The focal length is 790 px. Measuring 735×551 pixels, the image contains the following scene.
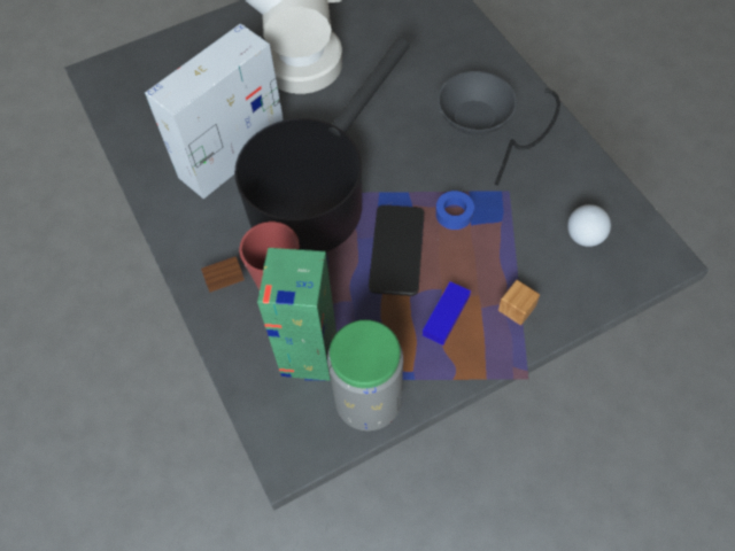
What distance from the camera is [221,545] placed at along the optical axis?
69.51 inches

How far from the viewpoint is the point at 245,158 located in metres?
1.084

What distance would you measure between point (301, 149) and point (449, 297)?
314mm

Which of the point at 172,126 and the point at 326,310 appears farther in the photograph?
the point at 172,126

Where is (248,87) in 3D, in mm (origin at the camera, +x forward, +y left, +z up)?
(1069, 161, 254)

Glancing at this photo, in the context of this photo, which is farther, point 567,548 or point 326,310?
point 567,548

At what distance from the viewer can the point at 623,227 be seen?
1.104m

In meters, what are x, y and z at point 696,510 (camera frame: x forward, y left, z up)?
(1.774, -0.741, -0.529)

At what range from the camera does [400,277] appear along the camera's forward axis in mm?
1065

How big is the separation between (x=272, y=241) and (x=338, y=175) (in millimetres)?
186

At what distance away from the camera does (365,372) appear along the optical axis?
84.5 cm

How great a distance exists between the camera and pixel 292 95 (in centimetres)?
124.1

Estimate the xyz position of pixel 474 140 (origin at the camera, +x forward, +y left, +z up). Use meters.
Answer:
(1.187, -0.162, 0.203)

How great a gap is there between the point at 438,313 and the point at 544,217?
0.226m

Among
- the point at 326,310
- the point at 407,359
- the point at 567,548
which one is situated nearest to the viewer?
the point at 326,310

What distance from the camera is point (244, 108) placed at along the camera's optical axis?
1.089 metres

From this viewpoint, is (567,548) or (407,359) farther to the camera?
(567,548)

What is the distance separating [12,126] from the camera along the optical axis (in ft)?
7.815

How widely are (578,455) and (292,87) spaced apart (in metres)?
1.122

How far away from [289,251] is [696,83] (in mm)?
1963

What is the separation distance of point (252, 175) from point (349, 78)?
0.837 ft

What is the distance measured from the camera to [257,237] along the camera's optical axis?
1008 millimetres

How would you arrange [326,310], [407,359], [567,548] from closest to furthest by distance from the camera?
1. [326,310]
2. [407,359]
3. [567,548]
